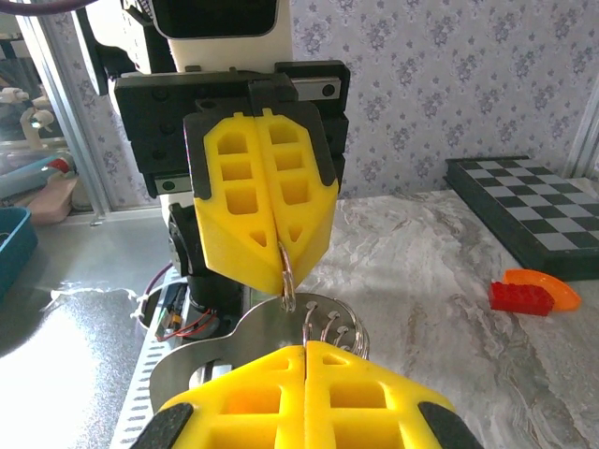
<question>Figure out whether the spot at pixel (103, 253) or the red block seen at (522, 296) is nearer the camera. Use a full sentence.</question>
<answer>Between the spot at pixel (103, 253) and the red block seen at (522, 296), the nearer to the camera turns out to be the red block seen at (522, 296).</answer>
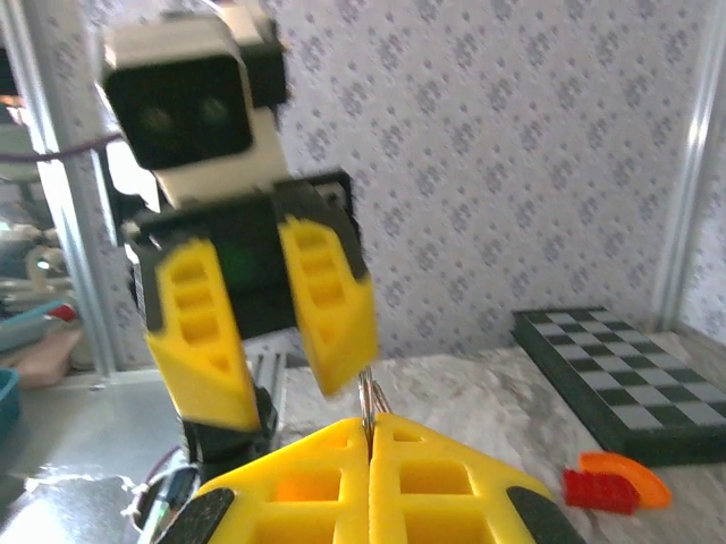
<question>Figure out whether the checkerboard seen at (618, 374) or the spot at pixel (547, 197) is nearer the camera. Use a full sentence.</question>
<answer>Between the checkerboard seen at (618, 374) and the spot at pixel (547, 197), the nearer to the camera turns out to be the checkerboard seen at (618, 374).</answer>
